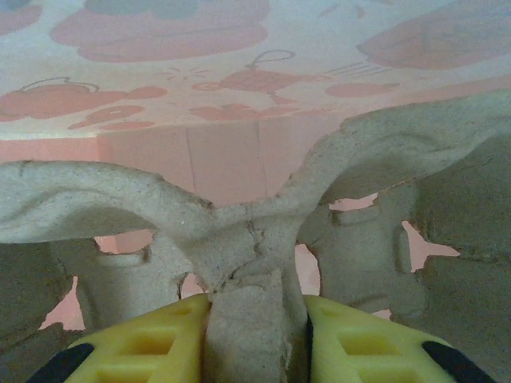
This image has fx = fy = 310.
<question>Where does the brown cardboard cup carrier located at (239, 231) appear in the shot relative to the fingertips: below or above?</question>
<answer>Above.</answer>
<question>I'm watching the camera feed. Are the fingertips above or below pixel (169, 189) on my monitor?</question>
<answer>Below.</answer>
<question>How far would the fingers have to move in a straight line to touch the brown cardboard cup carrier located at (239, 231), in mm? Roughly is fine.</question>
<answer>36 millimeters.</answer>
